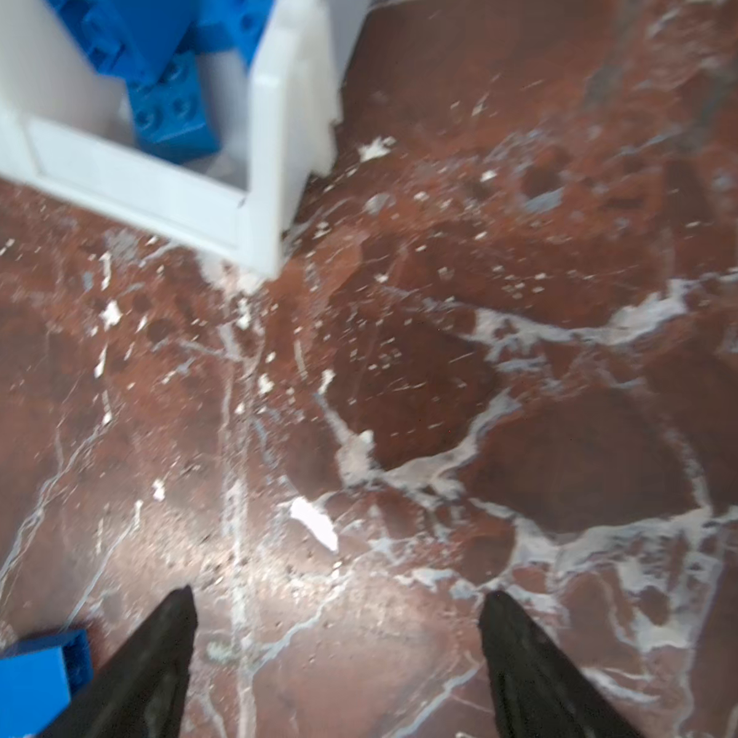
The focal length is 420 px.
Prompt: For the slowest grab of the marble, should the gripper parked at the left or right edge of the picture be used?
A: left
B: right
Response: A

Prompt: Suppose a coordinate system puts the marble at a higher x than the blue brick at (177, 136). Toward which image side, left or right, does x increase?
A: right
B: left
Response: A

Prompt: If this photo were flipped upside down, would the marble appear above the blue brick at (177, 136)?
A: no
B: yes
Response: B

Prompt: If this photo were mirrored left to right, would the blue brick at (177, 136) end up on the right half?
A: no
B: yes
Response: B

